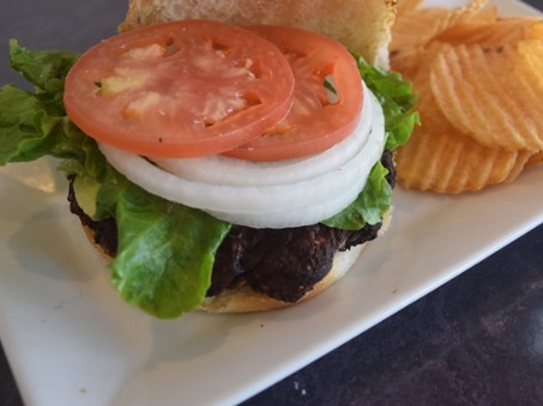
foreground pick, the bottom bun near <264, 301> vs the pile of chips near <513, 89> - The bottom bun.
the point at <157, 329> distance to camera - 0.367 m.
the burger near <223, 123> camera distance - 0.345 m.
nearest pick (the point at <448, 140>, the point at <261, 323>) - The point at <261, 323>.
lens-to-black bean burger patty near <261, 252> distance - 0.361 m.
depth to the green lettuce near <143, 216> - 0.349 m.
